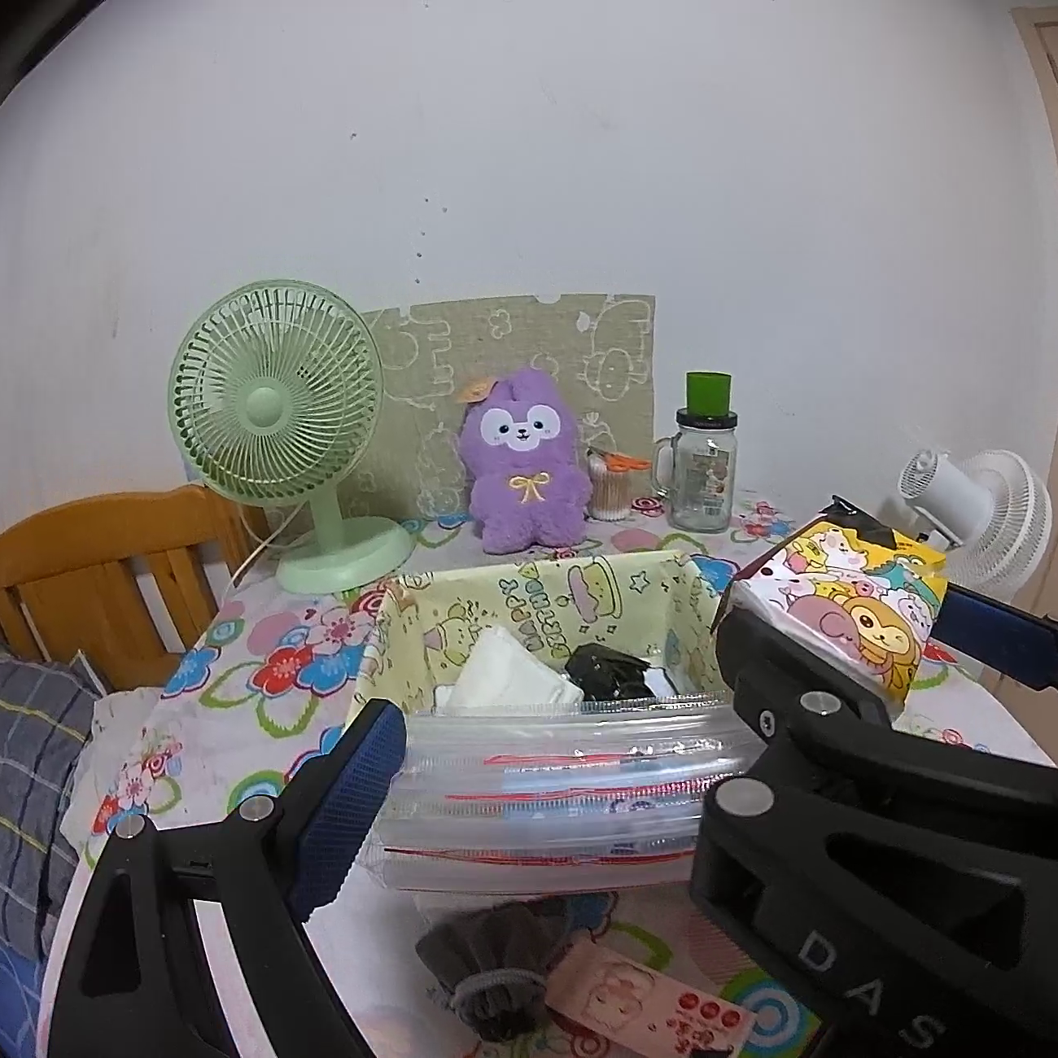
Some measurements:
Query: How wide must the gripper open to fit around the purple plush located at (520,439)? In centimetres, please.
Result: 12 cm.
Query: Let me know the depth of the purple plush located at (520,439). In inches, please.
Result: 21 in.
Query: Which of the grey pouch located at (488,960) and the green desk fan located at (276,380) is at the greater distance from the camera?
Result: The green desk fan.
